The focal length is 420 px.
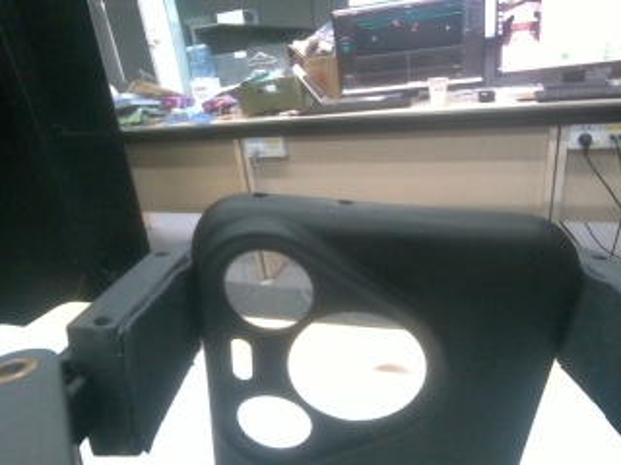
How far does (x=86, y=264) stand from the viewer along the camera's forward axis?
5.046 feet

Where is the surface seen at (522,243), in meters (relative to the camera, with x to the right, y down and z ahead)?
(0.040, 0.002, 0.076)

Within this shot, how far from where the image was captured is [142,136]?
52.88 inches

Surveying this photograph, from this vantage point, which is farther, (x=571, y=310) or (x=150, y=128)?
(x=150, y=128)

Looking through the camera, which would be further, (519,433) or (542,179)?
(542,179)

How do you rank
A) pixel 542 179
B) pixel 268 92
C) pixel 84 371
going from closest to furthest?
pixel 84 371
pixel 542 179
pixel 268 92

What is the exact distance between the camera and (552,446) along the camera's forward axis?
31.9 cm

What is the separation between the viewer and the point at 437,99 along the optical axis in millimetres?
1498

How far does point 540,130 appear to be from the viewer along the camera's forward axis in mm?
1374

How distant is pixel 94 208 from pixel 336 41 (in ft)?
3.806

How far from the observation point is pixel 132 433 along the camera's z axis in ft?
0.242

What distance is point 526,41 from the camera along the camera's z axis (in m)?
1.585

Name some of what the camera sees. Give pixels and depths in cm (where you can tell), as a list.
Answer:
- wooden desk [427, 155]: 155.0 cm
- black rubbery phone case [389, 340]

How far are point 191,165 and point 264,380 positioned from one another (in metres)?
1.881

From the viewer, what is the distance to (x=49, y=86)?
1367 millimetres

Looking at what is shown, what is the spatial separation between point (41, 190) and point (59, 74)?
1.277ft

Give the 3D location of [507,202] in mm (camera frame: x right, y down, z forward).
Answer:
(734, -112, 1529)

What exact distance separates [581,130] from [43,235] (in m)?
1.855
